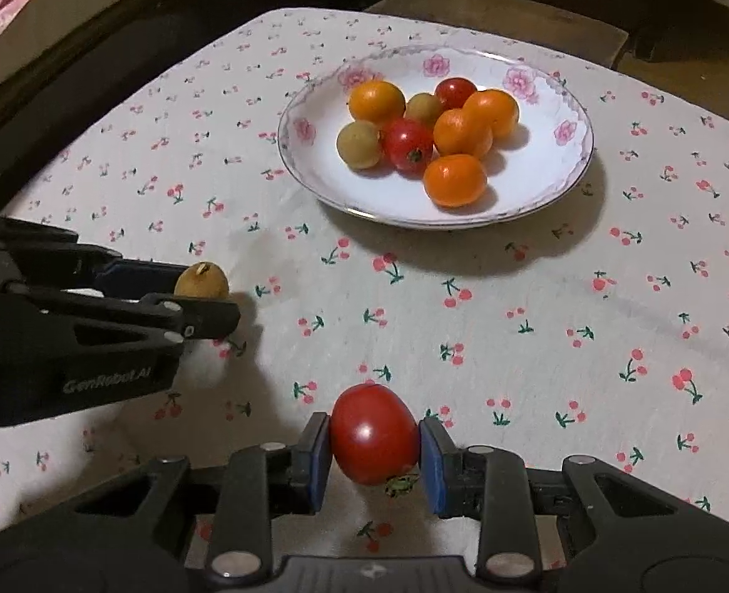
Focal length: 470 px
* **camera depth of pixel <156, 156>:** 32.6 cm
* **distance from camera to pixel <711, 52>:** 86.7 cm
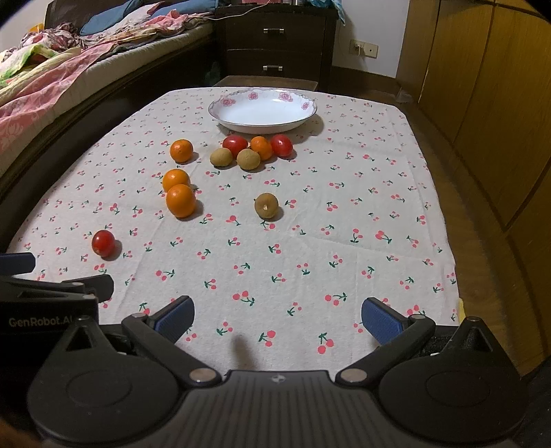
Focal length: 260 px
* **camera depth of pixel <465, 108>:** 64.9 cm
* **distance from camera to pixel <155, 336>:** 7.0 cm
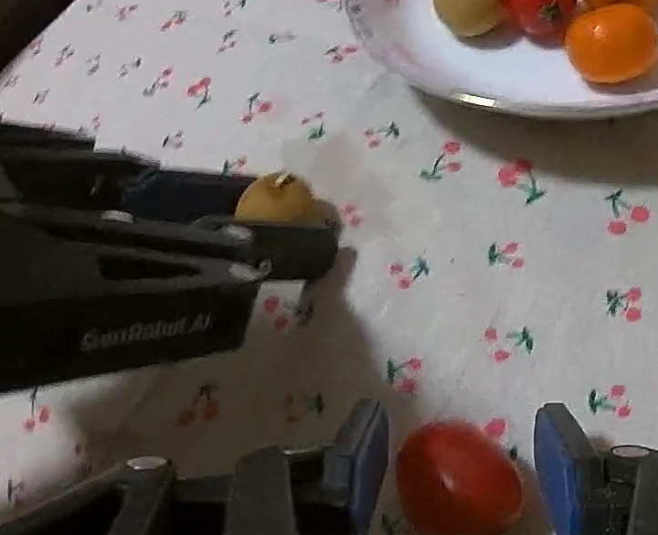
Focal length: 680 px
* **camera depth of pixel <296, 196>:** 23.0 cm
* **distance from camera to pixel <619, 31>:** 20.4 cm
